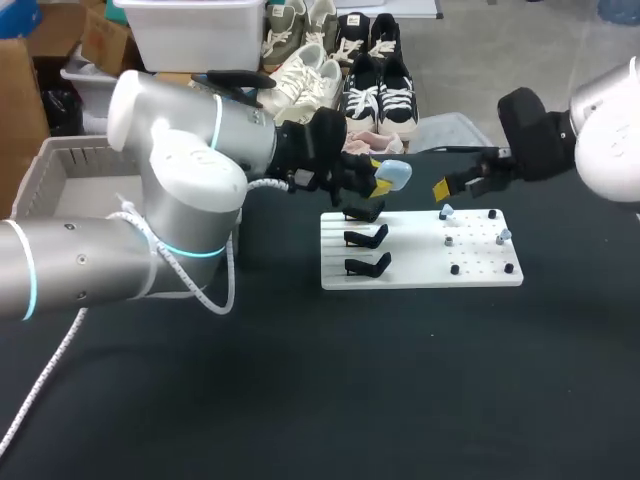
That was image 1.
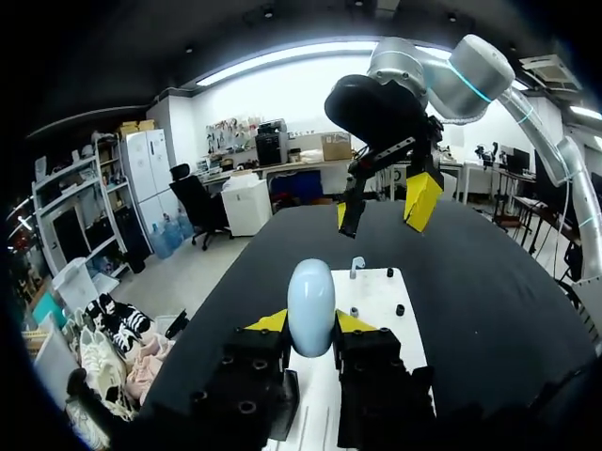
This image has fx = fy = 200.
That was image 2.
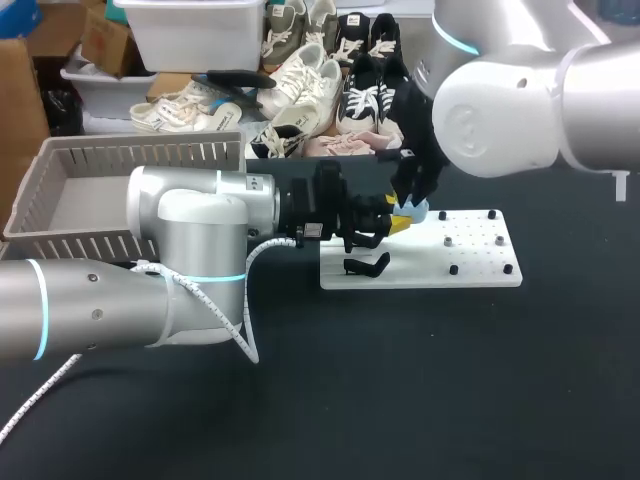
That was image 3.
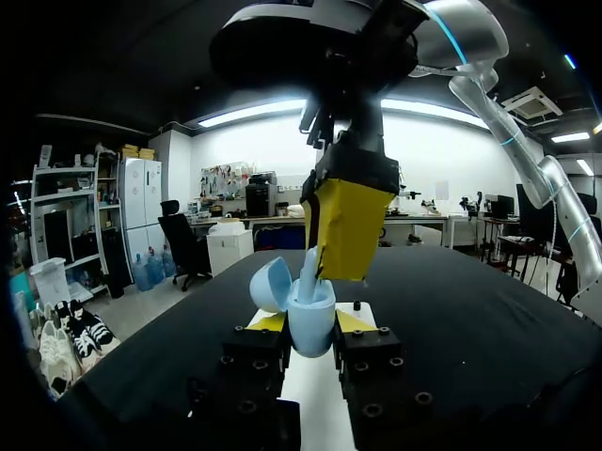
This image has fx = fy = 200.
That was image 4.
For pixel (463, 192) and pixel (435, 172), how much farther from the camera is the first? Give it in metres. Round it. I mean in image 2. 2.2
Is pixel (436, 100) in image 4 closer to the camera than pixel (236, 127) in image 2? yes
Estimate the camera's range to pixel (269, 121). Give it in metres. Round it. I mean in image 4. 3.0
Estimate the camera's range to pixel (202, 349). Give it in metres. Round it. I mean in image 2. 0.2
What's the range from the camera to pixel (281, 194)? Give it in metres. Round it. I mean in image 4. 3.1
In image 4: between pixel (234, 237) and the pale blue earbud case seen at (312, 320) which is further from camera pixel (234, 237)
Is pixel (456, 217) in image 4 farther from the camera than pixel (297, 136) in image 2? no
